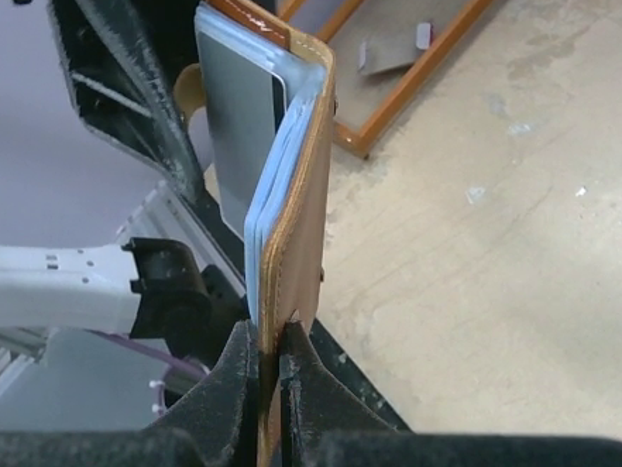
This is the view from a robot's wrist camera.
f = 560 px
The spot at pixel 43,119 sits 25.1 inches from the camera.
In this photo, of the spot at pixel 215,251 and the spot at pixel 123,107, the more distant one is the spot at pixel 215,251.
Between the spot at pixel 419,119 and the spot at pixel 535,251, the object deeper in the scene is the spot at pixel 419,119.
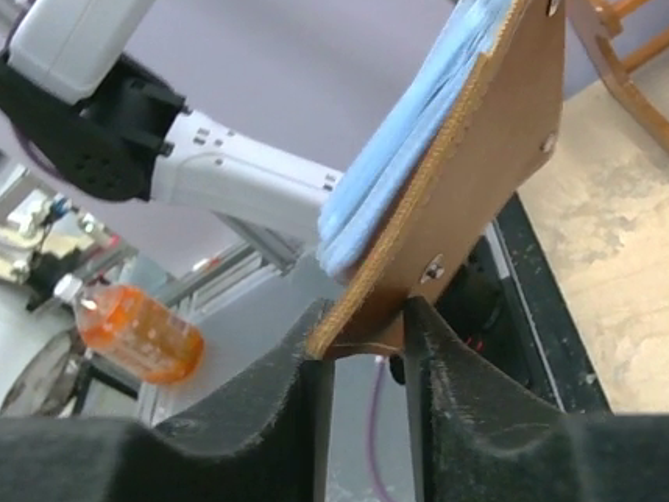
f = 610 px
The spot at pixel 36,290 sits 64.5 inches from the camera.
In this photo, of the spot at pixel 175,233 and the spot at pixel 538,487, the more distant one is the spot at pixel 175,233.
Between the spot at pixel 275,334 and the spot at pixel 654,102, the object deeper in the scene is the spot at pixel 275,334.
